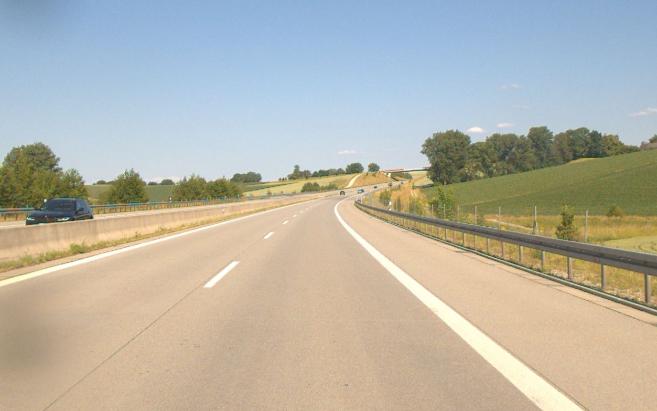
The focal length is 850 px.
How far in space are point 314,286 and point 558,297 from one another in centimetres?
417

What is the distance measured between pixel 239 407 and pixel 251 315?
16.2ft

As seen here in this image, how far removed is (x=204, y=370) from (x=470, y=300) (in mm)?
6475

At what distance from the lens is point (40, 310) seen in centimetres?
1143

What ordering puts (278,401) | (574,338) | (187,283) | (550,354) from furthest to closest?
(187,283), (574,338), (550,354), (278,401)

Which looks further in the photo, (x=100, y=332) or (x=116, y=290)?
(x=116, y=290)

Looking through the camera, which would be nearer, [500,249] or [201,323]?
[201,323]

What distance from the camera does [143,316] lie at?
11.0m

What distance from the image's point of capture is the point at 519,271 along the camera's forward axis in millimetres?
18775

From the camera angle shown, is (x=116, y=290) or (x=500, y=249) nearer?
(x=116, y=290)

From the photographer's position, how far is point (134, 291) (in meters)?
13.8

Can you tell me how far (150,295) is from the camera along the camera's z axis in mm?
13167

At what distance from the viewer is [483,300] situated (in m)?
13.1

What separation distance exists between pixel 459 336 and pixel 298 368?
2.63 metres

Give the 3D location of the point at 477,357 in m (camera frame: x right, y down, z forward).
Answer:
(1.47, 1.42, 8.34)

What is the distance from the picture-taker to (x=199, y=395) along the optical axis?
6.60 metres

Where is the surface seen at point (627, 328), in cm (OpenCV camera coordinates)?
(367, 143, 1041)

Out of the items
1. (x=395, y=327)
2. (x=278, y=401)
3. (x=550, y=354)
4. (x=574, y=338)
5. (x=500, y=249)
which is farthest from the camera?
(x=500, y=249)

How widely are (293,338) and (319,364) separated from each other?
1424mm

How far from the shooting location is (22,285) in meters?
14.6

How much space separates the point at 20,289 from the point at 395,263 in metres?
9.20

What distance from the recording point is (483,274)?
17934mm

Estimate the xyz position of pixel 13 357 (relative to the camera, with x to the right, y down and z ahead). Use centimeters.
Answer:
(-298, 137, 802)
